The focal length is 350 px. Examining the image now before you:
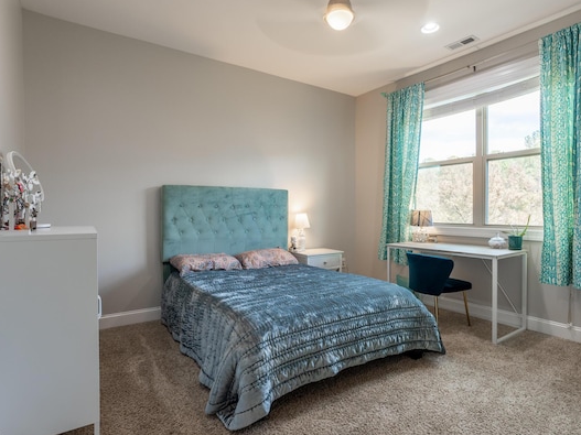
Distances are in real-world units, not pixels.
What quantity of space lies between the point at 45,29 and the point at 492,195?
438cm

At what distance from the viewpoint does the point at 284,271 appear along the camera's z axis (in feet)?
10.9

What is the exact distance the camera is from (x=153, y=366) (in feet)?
8.19

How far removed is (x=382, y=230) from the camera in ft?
14.4

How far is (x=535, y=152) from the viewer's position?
308 centimetres

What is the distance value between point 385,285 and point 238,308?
1.16 m

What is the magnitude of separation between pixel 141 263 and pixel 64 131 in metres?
1.34

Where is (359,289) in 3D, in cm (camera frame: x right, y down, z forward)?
(51, 52, 250)

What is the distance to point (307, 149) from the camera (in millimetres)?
4550

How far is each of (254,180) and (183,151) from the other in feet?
2.76

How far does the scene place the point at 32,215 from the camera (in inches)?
76.5

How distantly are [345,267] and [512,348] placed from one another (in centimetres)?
246

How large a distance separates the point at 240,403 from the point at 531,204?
3.06 m

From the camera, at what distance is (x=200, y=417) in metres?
1.86

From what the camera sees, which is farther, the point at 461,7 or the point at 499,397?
the point at 461,7

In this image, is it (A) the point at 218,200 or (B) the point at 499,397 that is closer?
(B) the point at 499,397

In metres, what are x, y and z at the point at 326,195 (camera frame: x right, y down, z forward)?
(0.51, -0.30, 4.74)

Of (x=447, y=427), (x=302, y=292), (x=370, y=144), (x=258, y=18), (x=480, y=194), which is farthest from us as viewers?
(x=370, y=144)

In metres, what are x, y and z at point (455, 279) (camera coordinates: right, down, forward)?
(1.77, 0.66, 3.58)

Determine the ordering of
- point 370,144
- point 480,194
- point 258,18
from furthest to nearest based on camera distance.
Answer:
point 370,144 → point 480,194 → point 258,18

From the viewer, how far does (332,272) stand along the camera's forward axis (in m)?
3.24

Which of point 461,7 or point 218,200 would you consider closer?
point 461,7

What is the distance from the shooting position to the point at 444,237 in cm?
384
